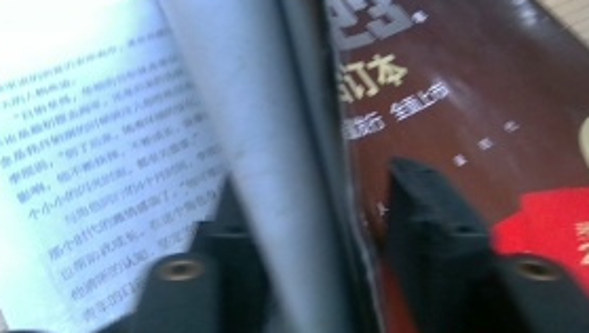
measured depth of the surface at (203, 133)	0.139 metres
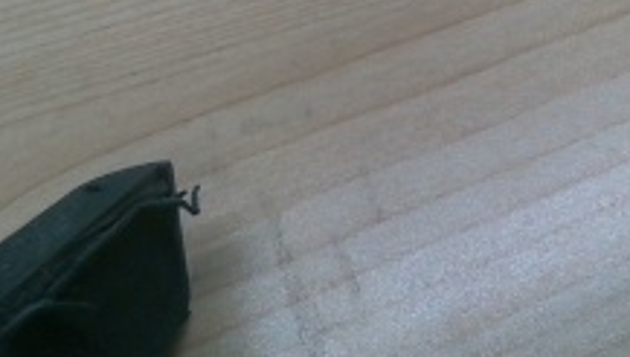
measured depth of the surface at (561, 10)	0.114 metres
